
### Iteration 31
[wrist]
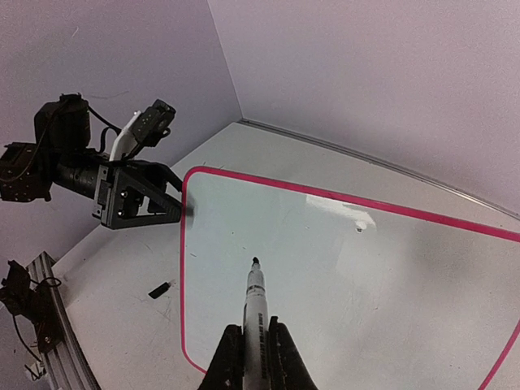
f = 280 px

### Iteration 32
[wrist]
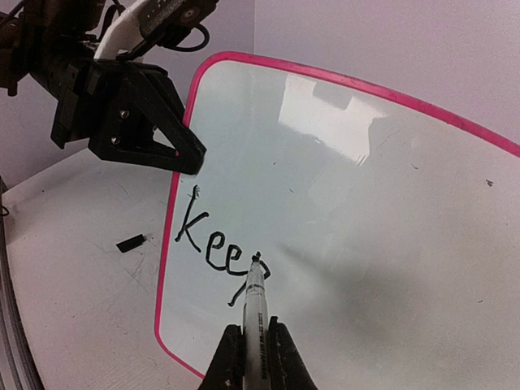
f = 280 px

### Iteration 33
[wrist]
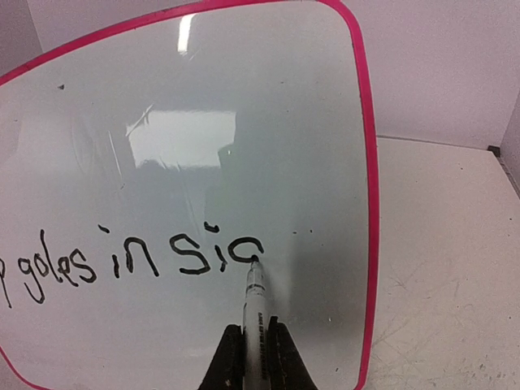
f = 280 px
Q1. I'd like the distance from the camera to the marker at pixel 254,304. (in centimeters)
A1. 10.6 centimetres

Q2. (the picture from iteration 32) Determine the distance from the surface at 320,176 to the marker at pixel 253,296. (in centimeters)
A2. 7.3 centimetres

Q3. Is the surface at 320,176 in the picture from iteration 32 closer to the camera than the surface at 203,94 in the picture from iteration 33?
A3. No

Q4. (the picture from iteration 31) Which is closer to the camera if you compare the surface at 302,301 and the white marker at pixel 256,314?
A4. The white marker at pixel 256,314

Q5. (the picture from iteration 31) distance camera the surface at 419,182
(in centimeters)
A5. 51.6 centimetres

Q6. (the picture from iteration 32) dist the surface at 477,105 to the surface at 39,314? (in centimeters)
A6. 78.5 centimetres

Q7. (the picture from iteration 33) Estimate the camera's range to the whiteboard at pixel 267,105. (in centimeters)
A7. 12.7 centimetres

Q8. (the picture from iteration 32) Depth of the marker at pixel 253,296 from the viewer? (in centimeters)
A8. 11.1 centimetres

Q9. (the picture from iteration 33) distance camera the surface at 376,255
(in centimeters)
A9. 14.4 centimetres

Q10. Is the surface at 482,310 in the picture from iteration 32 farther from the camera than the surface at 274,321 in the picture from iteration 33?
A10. Yes

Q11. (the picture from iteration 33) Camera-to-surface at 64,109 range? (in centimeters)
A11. 12.5 centimetres

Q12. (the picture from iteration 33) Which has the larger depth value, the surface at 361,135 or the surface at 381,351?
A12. The surface at 381,351

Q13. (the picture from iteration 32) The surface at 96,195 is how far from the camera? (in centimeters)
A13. 44.9 centimetres

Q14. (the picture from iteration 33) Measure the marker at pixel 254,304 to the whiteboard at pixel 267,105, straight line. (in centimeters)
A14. 8.8 centimetres

